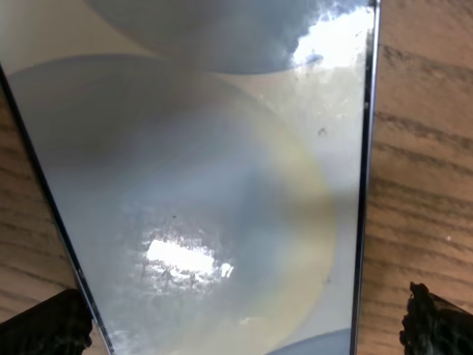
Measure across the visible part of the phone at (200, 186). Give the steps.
True span ≈ 8.6 cm
Opposite edges: (42, 186), (367, 186)
Span in pixels = 367 - 42 = 325 px
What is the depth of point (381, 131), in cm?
8.8
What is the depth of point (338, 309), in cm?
11.3
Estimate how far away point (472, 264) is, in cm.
11.2
